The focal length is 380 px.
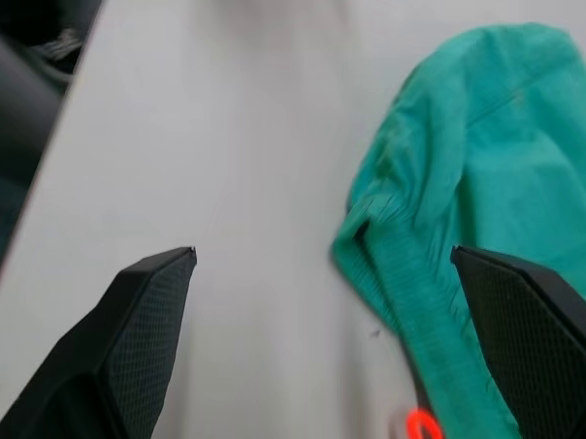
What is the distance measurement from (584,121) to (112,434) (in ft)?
0.828

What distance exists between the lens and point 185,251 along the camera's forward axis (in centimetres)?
9.7

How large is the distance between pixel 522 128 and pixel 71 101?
0.757ft

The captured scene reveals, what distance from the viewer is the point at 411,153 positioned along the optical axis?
0.582 feet

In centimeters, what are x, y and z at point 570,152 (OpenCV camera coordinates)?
(14.9, -3.6, 20.6)

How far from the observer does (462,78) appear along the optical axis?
194 millimetres

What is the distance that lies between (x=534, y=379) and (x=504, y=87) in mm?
186

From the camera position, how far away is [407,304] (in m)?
0.170

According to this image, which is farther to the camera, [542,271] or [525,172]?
[525,172]

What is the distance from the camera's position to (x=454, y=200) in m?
0.189

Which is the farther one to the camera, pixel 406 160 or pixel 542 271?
pixel 406 160

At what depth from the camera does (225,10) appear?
22.5 centimetres

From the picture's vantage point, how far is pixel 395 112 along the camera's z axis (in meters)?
0.190

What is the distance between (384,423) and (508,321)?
0.108 meters

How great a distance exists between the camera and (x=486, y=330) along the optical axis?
87 millimetres

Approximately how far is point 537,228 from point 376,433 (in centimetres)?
12.4

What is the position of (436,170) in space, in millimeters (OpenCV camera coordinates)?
(66, -23, 177)

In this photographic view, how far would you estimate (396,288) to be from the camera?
0.564 feet

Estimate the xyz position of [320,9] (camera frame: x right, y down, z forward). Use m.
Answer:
(0.019, -0.145, 0.262)

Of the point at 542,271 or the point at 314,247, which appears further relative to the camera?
the point at 314,247

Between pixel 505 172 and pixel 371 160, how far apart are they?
0.224ft
